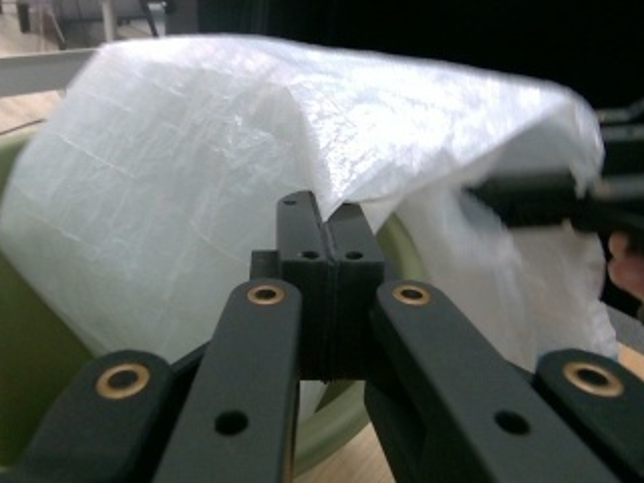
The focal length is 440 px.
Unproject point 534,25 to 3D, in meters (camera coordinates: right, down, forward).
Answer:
(0.476, -0.487, 1.016)

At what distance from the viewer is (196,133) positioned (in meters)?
0.173

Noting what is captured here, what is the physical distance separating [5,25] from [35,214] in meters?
3.941

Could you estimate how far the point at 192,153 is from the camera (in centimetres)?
17.1

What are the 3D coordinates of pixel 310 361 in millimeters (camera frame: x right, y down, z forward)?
(-2, 25, 91)

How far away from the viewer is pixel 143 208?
0.172 m

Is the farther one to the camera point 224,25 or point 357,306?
point 224,25

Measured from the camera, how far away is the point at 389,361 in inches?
3.13

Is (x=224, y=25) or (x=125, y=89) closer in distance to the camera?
(x=125, y=89)

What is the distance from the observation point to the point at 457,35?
1.147 metres

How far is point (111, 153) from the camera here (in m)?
0.183

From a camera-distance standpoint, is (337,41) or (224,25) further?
(224,25)

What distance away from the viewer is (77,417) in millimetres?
51

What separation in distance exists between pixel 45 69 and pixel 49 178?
1837 millimetres

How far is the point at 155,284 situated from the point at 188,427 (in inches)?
4.94

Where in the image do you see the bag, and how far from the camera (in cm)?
(264, 151), 16.0 cm

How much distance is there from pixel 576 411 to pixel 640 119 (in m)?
0.204

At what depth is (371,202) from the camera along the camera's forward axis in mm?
129
